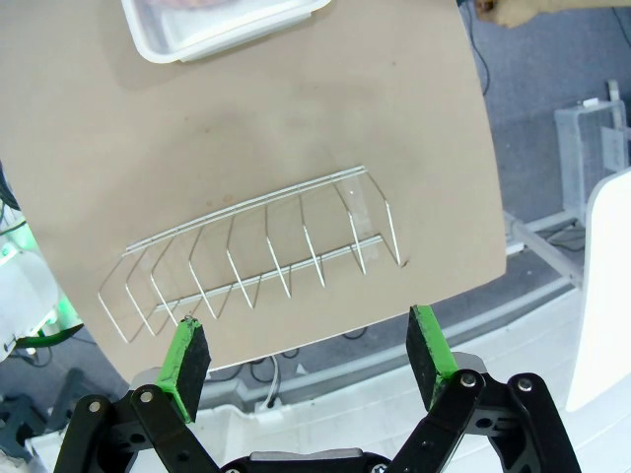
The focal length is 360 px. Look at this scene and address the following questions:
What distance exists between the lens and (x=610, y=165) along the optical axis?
1307mm

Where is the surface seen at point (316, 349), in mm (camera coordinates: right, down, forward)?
(6, 483, 1615)

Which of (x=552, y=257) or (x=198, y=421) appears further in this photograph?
(x=198, y=421)

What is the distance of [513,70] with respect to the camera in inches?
45.60

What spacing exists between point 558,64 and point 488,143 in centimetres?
130.2

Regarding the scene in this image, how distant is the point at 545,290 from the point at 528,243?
0.985m

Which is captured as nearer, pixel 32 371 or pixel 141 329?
pixel 141 329

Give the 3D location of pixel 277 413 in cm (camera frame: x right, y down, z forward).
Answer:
(-18.1, 80.1, 157.6)

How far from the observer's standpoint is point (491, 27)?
1087 mm

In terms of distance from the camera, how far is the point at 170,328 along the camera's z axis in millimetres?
453

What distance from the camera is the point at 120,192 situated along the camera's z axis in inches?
14.74

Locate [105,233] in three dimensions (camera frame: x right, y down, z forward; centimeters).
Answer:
(-25.8, -1.4, 39.1)

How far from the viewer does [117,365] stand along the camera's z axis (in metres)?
0.474

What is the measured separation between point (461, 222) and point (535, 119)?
1.214m

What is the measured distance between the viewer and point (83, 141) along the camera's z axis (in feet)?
1.132

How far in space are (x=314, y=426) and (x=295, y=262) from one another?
1328 mm

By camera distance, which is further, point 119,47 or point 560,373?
point 560,373

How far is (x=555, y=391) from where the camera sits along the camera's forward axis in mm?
1142

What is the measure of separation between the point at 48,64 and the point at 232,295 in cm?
37.4

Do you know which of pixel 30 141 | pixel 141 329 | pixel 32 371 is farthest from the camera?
pixel 32 371

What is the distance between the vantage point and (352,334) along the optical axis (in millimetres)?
1597

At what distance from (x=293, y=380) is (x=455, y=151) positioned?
152.8 centimetres

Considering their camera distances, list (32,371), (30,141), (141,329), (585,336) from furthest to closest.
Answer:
(32,371), (585,336), (141,329), (30,141)
